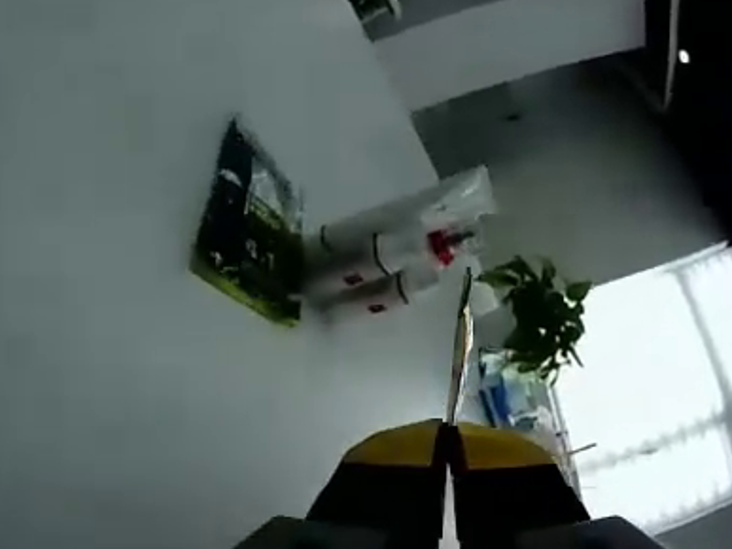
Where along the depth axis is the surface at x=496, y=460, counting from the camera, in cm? 8.5 centimeters
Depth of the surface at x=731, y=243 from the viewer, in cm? 192.0 centimeters
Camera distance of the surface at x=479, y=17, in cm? 215.2 centimeters
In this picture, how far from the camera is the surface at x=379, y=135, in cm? 74.1 centimeters
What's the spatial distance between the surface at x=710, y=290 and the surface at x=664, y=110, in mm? 1602 millimeters
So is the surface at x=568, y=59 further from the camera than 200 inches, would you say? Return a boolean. false
